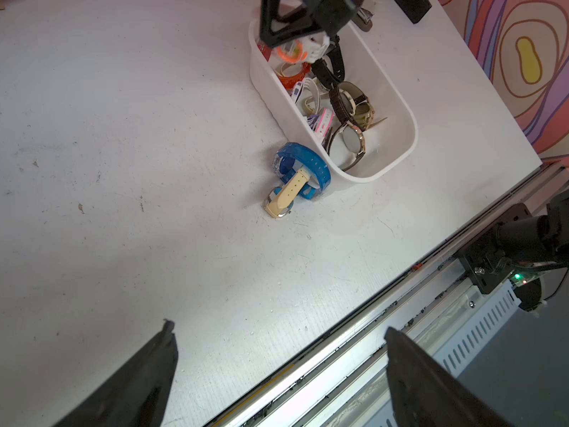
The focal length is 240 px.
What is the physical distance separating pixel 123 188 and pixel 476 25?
31.24 inches

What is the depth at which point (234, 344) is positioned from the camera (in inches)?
10.04

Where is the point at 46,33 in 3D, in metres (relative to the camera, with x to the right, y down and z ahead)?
(-0.284, -0.200, 0.272)

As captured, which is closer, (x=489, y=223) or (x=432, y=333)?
(x=432, y=333)

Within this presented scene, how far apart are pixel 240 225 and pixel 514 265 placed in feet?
1.424

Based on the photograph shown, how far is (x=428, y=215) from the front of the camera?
385mm

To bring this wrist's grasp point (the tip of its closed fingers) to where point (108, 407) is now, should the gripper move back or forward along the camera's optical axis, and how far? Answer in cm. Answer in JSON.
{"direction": "back", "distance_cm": 3.5}

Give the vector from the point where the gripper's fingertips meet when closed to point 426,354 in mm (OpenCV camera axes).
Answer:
(49, -6, -17)

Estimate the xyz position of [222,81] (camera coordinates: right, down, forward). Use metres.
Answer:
(-0.088, -0.173, 0.329)

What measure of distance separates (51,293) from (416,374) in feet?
0.971

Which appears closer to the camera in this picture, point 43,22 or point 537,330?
point 43,22

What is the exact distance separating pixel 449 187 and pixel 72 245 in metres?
0.531

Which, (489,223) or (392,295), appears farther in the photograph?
(489,223)

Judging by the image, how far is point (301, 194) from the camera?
1.005 feet

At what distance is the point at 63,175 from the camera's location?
243 mm

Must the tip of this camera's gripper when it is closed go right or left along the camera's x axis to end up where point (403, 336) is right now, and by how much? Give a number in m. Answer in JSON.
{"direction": "right", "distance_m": 0.046}

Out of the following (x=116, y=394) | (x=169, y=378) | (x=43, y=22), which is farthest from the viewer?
(x=43, y=22)

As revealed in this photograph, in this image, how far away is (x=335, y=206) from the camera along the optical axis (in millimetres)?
336

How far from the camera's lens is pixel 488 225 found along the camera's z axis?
16.18 inches

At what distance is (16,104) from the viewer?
24.5 cm

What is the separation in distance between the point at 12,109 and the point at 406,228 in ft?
1.655

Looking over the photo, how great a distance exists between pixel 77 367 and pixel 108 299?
0.056m

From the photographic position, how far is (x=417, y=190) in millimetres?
391

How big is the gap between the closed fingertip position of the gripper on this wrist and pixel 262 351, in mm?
191

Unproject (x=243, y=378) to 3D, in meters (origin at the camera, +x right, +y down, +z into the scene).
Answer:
(-0.043, 0.161, 0.250)

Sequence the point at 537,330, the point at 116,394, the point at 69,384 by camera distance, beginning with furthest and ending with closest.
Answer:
the point at 537,330 → the point at 69,384 → the point at 116,394

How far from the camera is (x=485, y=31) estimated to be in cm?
55.3
